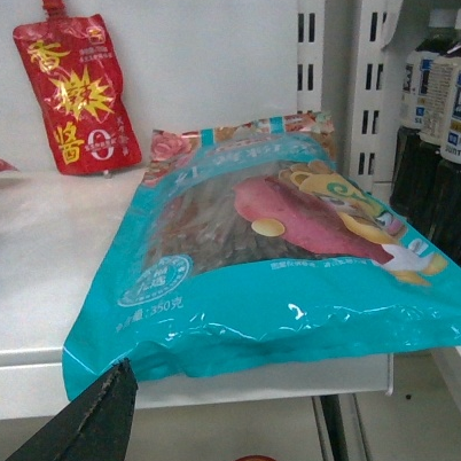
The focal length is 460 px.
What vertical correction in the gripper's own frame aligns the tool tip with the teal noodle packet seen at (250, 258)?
Down by 43 mm
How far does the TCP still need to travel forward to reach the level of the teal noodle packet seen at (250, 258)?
139 mm
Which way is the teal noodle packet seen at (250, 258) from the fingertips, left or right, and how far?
Left by 23 mm
